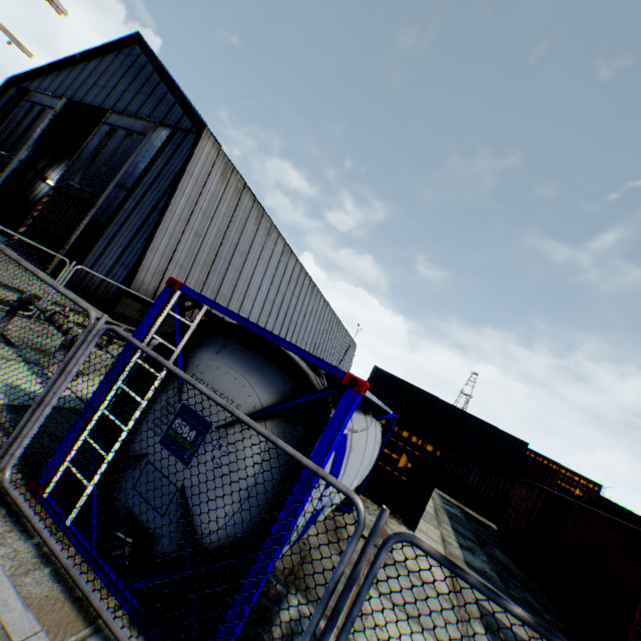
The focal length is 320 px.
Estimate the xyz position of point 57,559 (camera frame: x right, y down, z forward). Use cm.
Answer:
(-262, 238, 320)

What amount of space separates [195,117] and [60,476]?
66.0 ft

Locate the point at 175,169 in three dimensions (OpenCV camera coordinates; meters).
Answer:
(-7.78, -8.11, 17.23)

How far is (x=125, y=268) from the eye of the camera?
15883 mm

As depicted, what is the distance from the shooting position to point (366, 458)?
6.65 metres

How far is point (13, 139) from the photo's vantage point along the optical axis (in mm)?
22953

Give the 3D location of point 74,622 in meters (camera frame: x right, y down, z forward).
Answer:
(-2.11, 2.59, 2.75)

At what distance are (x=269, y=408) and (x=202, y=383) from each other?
2.95 feet

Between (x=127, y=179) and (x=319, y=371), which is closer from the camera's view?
(x=319, y=371)

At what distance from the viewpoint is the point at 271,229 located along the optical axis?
82.8 feet

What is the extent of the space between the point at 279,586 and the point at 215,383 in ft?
10.7

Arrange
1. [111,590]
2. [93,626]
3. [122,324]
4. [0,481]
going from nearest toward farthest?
[93,626] < [111,590] < [0,481] < [122,324]

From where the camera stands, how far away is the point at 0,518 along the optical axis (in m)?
3.29

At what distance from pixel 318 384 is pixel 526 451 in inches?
1104

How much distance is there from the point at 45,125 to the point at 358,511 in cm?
3166

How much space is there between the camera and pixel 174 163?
17422 mm

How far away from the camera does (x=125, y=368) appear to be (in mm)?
4098

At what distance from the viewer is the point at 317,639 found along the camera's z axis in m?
2.31

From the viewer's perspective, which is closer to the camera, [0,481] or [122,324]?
[0,481]

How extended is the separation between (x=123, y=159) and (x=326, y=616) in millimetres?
22563

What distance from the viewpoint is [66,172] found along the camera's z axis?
19719 millimetres

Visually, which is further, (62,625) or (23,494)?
(23,494)

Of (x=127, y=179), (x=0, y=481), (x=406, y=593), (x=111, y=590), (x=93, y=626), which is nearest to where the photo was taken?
(x=93, y=626)
